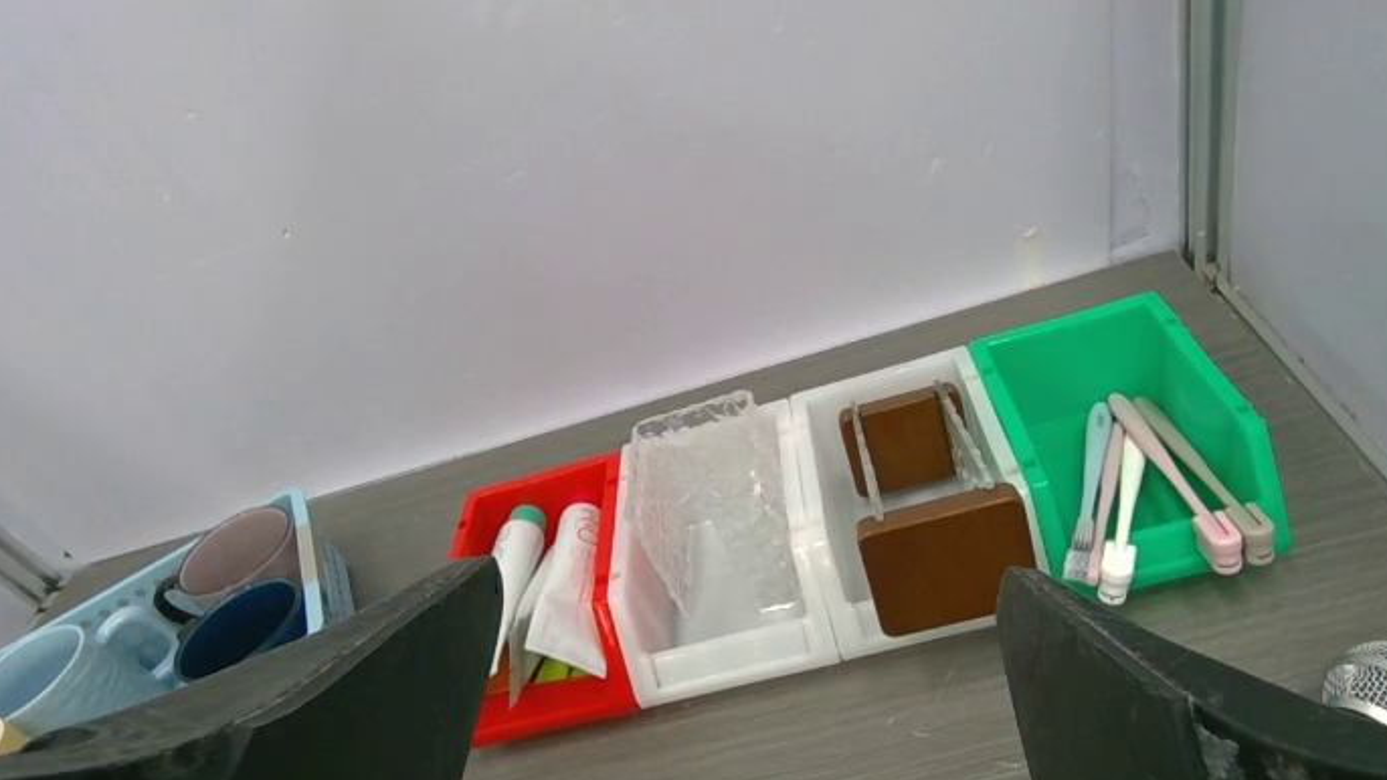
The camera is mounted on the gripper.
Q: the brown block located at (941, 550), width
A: 7.7cm.
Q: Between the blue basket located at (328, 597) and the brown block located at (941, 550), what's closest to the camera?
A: The brown block.
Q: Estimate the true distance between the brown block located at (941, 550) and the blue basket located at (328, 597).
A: 44.5cm.
